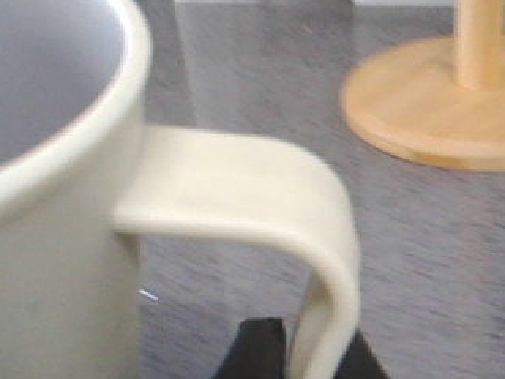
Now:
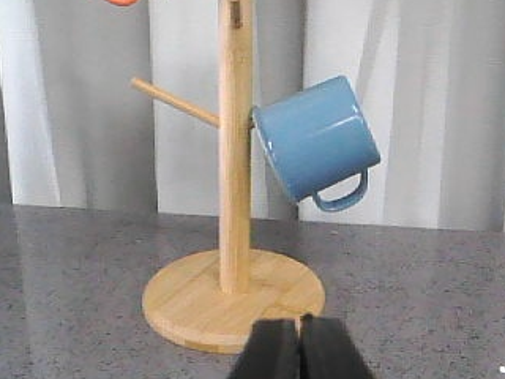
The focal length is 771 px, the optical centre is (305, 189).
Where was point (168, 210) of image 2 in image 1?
[367, 0]
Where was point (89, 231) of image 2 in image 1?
[265, 25]
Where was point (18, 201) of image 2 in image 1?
out of view
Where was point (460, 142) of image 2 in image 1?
out of view
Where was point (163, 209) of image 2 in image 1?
out of view
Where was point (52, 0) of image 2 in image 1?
out of view
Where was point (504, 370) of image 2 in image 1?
out of view
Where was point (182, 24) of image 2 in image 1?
out of view
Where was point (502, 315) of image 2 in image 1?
out of view
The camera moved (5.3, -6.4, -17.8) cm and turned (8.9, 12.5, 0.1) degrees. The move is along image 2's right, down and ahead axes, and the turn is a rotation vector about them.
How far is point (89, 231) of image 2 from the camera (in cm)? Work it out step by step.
Same point in image 1: (265, 25)
Lens distortion: small
Corrected for the turn = (265, 25) rotated by (-8.9, -12.5, -0.1) degrees = (94, 144)
Disparity in y = 144 - 231 = -87 px
Pixels from centre = 144 - 189 = -45 px
Depth = (focal length * move down - pixels from centre * move ahead) / disparity = (771 * (-6.4) - (-45) * (-17.8)) / (-87) = (-4934.4 - 801) / (-87) = -5735.4 / (-87) = 65.9 cm
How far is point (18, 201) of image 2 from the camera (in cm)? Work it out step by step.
Same point in image 1: out of view, so can't triangulate
Depth ~ 72.4 cm
